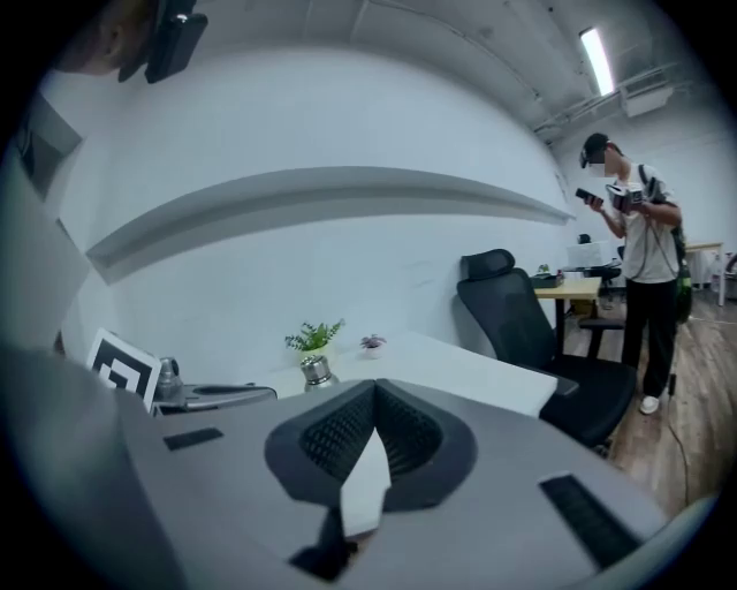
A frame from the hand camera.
1. The point at [450, 138] is how far from the camera? A rough figure will do.
82 centimetres
2. What's the distance to the point at [351, 159] from the camera position? A rough figure will do.
60 centimetres
3. What distance separates the point at [513, 405] from the point at [270, 206]? A rough figure will do.
99 centimetres
4. Find the distance between the point at [287, 375] and the point at [448, 159]. A rough figure will do.
129 centimetres
5. How much is the distance from the point at [351, 159] to the point at [450, 138]? A rough figure will do.
72 centimetres
6. Depth of the point at [513, 405] from the viewer? A rough figure will do.
23 centimetres
7. The point at [287, 375] or the point at [448, 159], which one's closer?
the point at [287, 375]
